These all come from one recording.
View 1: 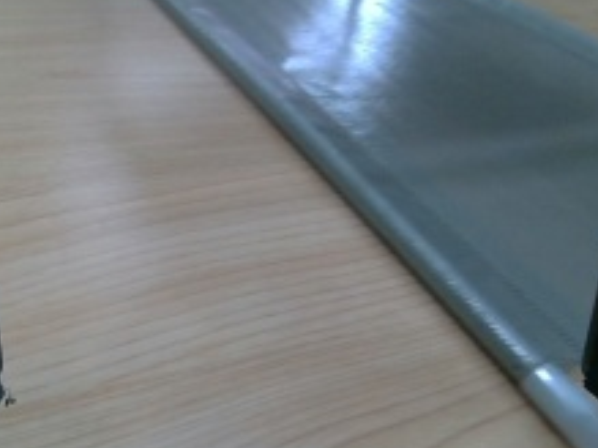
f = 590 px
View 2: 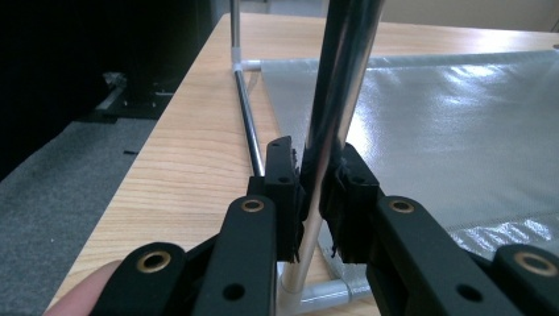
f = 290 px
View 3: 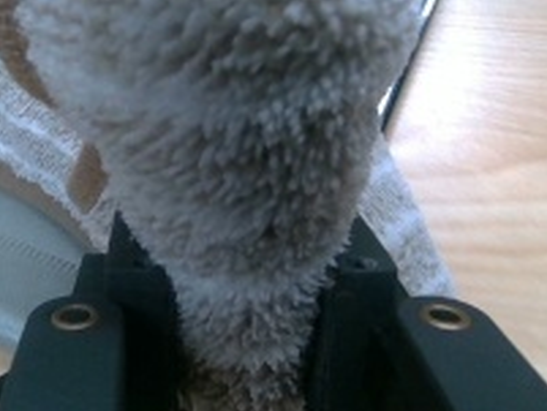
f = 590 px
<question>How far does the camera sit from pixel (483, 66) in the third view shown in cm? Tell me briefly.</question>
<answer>23.6 centimetres from the camera.</answer>
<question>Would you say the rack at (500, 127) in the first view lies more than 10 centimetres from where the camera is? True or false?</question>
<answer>True</answer>
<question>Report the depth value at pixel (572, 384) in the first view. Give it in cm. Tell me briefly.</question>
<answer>Approximately 17.8 centimetres.</answer>
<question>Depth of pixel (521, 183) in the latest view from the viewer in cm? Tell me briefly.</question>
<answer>Roughly 19.3 centimetres from the viewpoint.</answer>
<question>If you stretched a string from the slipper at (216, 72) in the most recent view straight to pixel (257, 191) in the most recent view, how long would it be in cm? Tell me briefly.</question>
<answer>Around 1.6 centimetres.</answer>
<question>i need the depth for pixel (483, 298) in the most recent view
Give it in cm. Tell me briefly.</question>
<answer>Depth: 16.3 centimetres.</answer>
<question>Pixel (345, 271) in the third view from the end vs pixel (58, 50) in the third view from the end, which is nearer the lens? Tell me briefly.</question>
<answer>pixel (345, 271) in the third view from the end</answer>
